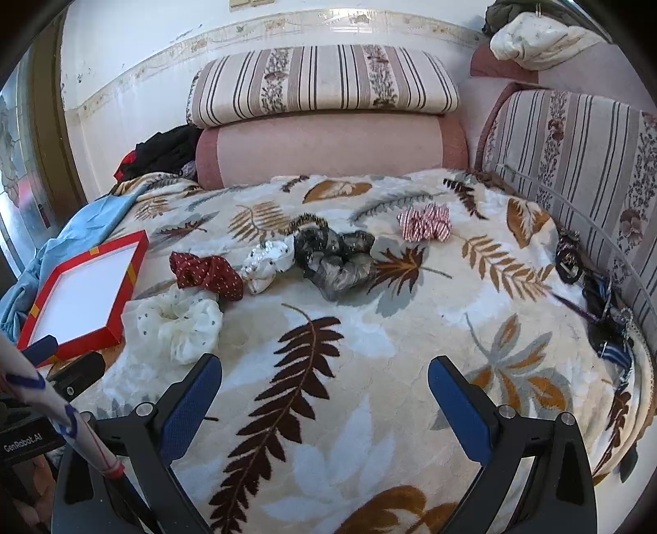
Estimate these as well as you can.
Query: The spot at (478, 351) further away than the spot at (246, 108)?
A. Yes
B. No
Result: B. No
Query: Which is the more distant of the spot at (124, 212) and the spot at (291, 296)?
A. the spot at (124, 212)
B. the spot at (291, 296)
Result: A. the spot at (124, 212)
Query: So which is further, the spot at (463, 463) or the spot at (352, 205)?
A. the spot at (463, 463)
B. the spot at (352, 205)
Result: B. the spot at (352, 205)
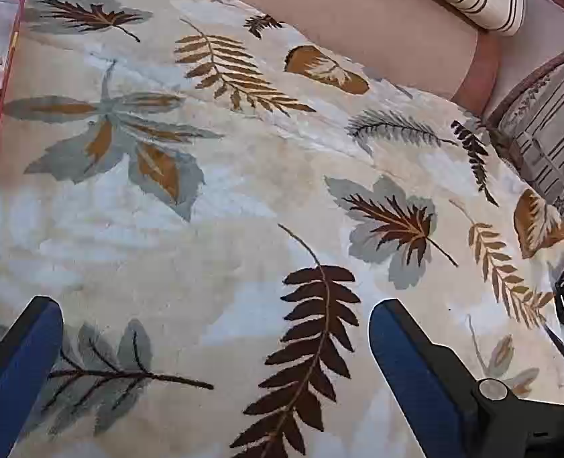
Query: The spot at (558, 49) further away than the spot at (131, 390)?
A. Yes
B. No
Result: A. Yes
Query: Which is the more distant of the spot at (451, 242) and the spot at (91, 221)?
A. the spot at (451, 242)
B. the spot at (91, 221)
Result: A. the spot at (451, 242)
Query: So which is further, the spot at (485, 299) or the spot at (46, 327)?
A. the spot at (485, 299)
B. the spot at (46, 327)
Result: A. the spot at (485, 299)
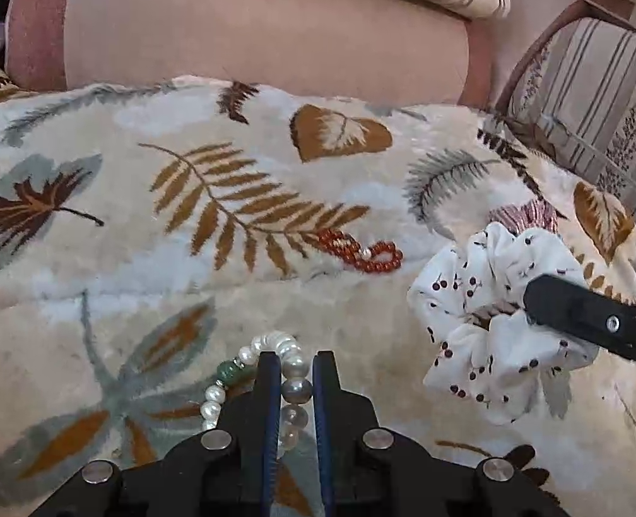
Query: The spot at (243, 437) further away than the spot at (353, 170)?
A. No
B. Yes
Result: A. No
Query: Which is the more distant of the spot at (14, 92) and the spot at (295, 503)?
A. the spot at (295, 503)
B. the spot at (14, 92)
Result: B. the spot at (14, 92)
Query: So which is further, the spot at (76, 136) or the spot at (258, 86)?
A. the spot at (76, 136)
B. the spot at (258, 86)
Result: B. the spot at (258, 86)
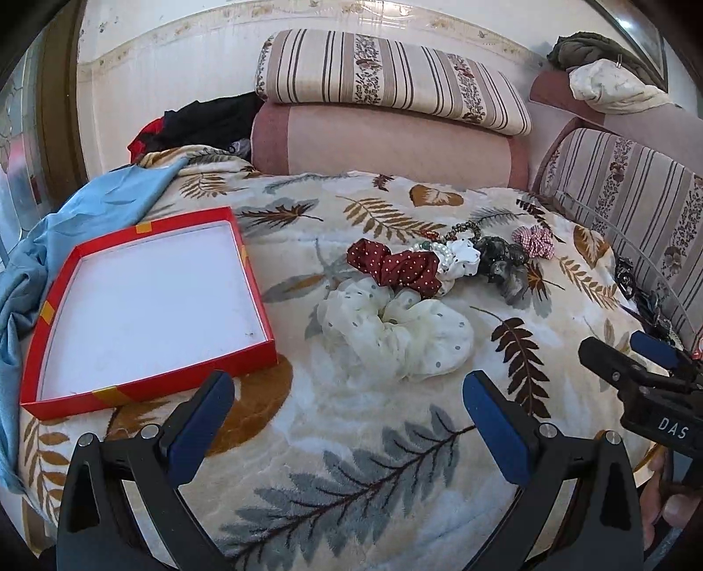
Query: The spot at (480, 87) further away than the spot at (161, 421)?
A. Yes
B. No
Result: A. Yes
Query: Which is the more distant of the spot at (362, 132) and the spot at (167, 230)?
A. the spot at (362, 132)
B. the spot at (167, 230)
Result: A. the spot at (362, 132)
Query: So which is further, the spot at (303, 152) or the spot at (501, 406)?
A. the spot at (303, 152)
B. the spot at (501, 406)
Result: A. the spot at (303, 152)
